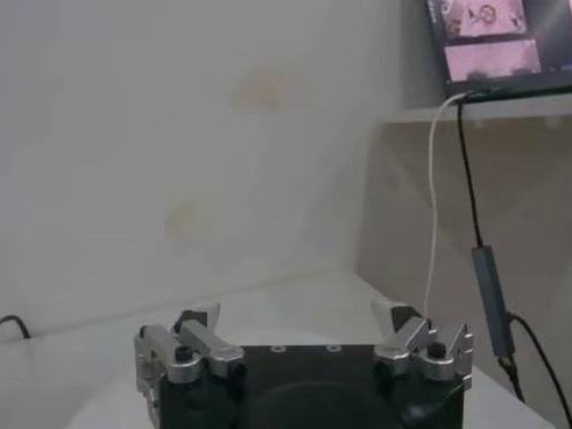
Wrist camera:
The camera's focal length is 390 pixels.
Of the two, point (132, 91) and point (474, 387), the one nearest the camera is point (474, 387).
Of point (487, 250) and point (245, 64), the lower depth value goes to point (487, 250).
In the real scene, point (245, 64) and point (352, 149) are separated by 0.238 meters, point to point.
